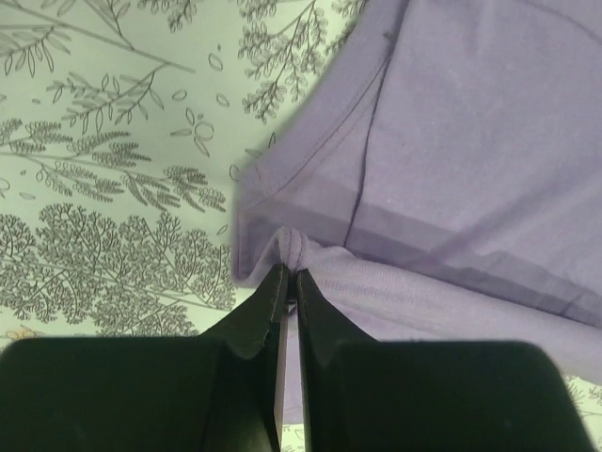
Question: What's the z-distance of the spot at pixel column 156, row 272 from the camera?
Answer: 20.0 cm.

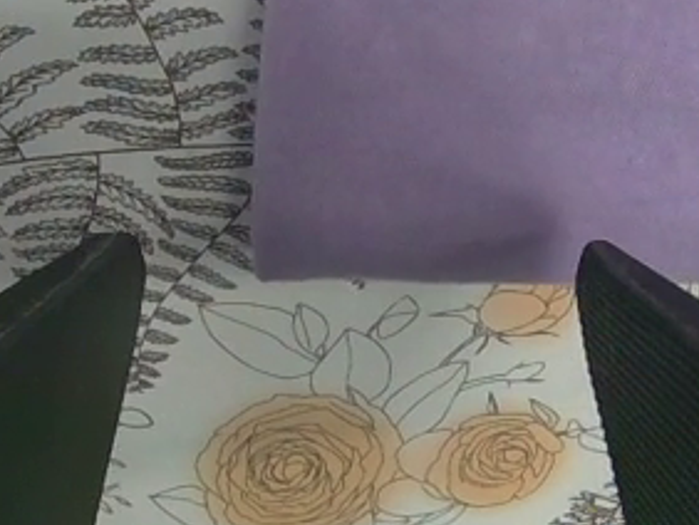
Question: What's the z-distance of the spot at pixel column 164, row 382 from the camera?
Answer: 18.1 cm.

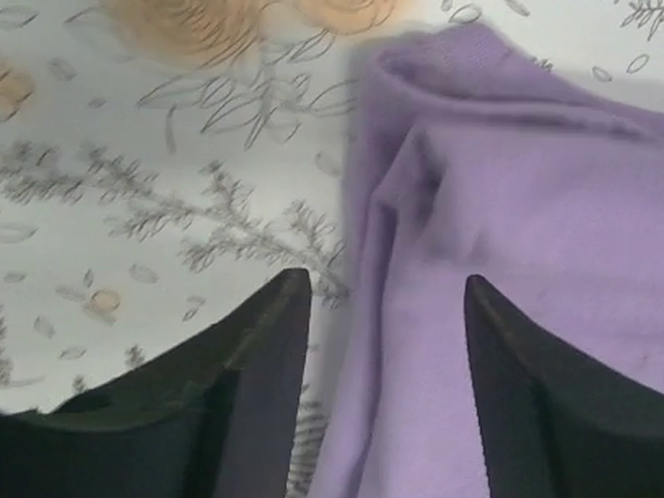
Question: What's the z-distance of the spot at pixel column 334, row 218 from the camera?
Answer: 19.4 cm.

